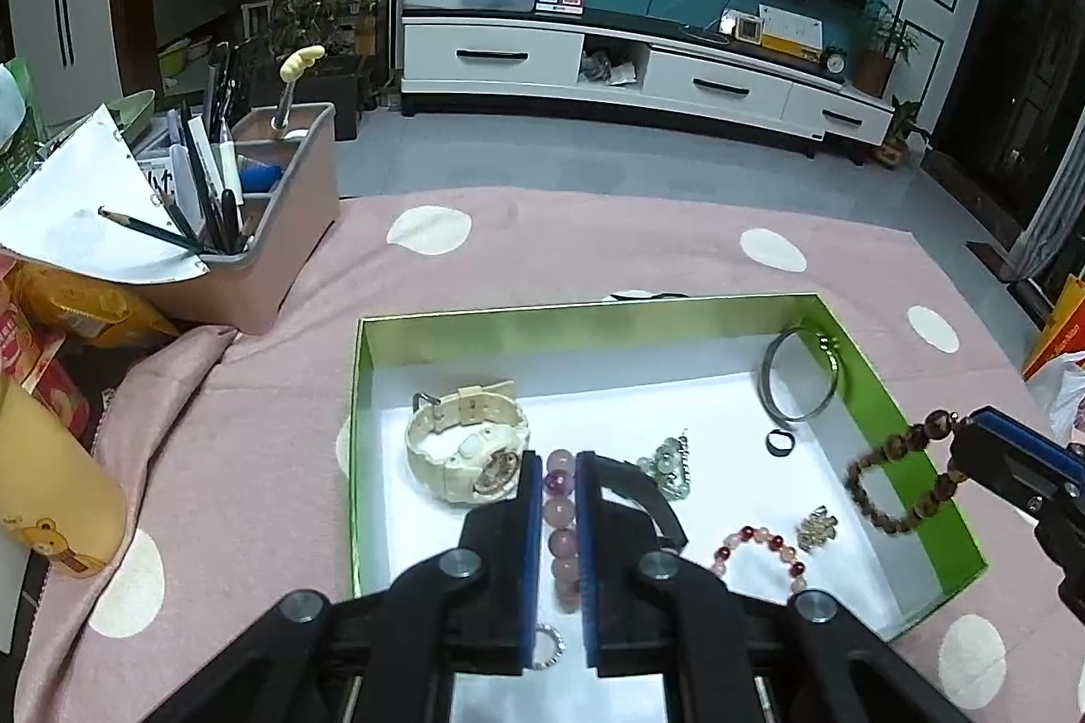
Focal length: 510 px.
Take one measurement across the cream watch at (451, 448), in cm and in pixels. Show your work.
Real size ≈ 5.9 cm
Endpoints: (407, 455), (527, 438)
Size in the image = √((527 - 407)² + (455 - 438)²) = 121 px
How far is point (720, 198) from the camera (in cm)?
148.5
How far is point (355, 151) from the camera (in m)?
1.418
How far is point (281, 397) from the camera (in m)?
0.279
